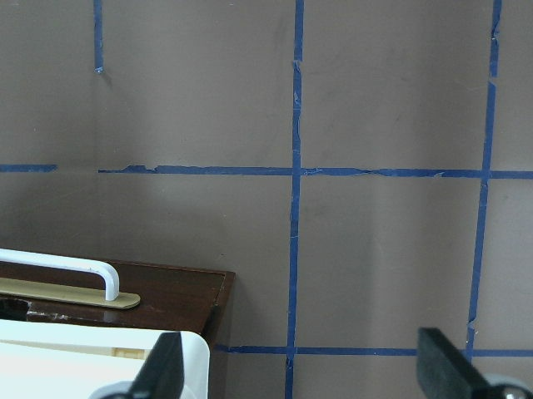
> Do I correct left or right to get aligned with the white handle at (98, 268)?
left
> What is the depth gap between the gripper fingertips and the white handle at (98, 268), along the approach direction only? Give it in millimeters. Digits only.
171
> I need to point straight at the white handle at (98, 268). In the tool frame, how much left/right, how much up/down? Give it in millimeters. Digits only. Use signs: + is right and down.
[-158, 21]
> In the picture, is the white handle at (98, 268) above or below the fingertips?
above
